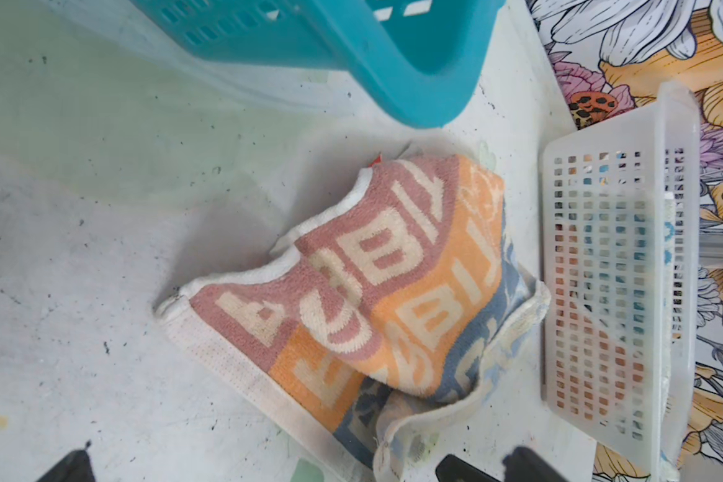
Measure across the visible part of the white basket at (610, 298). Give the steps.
True size ≈ 29.7 cm
Opposite edges: (619, 115), (619, 454)
Size in pixels = 454 - 115 = 339 px
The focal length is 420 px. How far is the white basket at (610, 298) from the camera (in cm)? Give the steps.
Depth = focal length × true size / size in pixels = 420 × 29.7 / 339 = 36.8 cm
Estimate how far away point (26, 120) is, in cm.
13.8
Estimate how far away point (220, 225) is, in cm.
18.8
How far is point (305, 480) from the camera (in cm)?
22.8
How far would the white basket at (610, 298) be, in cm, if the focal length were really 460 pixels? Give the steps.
Depth = focal length × true size / size in pixels = 460 × 29.7 / 339 = 40.3 cm
